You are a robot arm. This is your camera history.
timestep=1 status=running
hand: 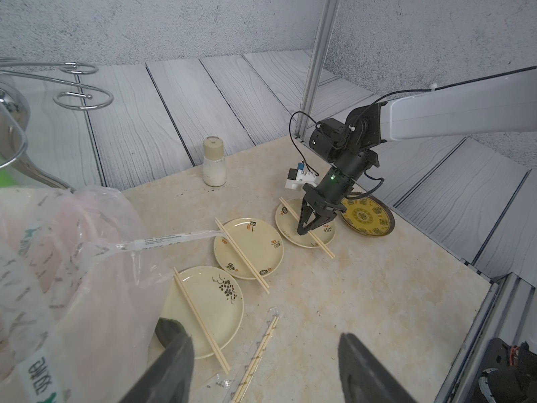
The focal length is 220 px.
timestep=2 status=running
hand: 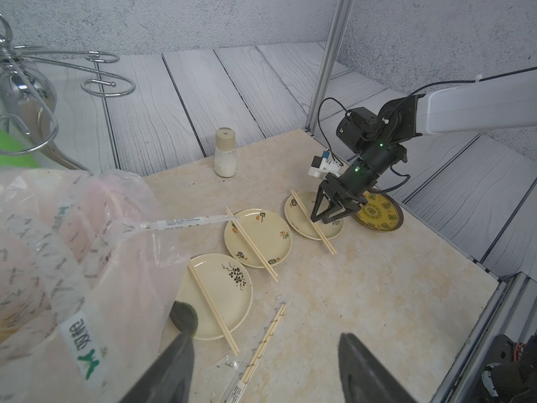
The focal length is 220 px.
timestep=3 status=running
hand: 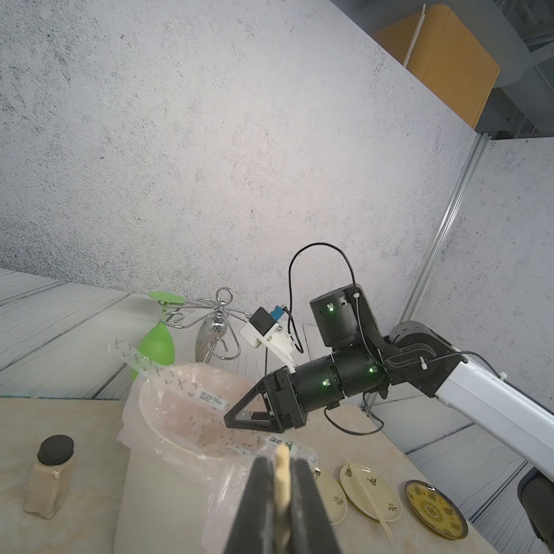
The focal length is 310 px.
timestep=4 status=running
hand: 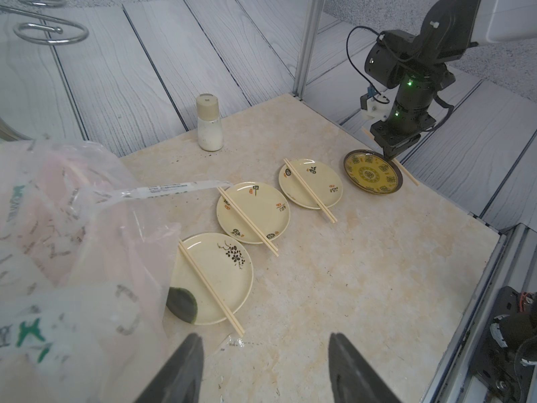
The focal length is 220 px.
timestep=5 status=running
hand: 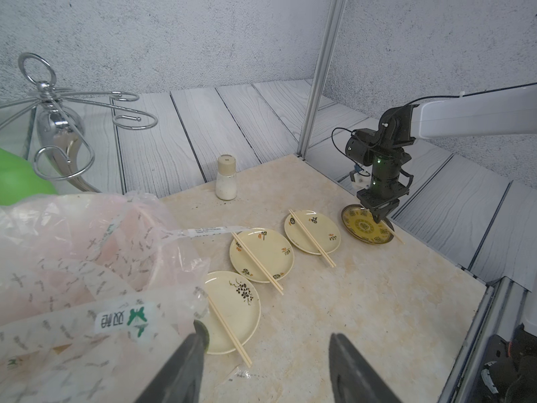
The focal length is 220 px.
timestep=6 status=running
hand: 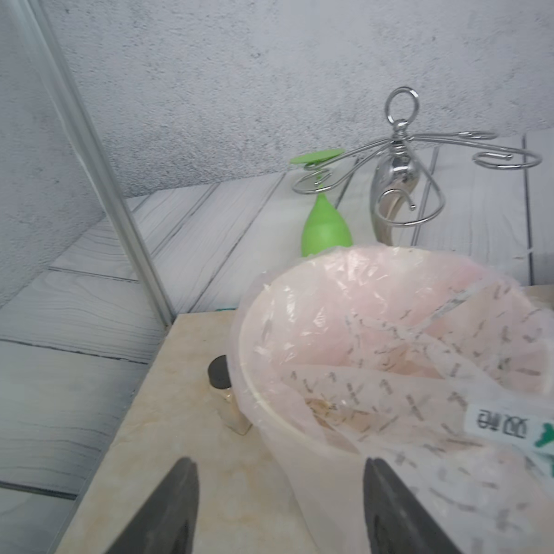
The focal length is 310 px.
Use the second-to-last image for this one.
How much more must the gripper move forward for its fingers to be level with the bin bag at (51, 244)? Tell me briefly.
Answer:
The bin bag at (51, 244): 13.1 cm.
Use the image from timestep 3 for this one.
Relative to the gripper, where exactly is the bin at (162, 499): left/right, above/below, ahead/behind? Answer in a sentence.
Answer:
It's 12.4 cm left, 26.6 cm down and 15.4 cm forward.
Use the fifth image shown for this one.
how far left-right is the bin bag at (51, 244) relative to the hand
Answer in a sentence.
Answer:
I'd say 21.5 cm left.
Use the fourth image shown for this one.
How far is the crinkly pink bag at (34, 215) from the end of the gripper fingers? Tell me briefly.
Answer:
Roughly 16.9 cm.
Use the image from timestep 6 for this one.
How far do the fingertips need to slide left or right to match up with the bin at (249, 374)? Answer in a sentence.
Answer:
That's 1.3 cm left.
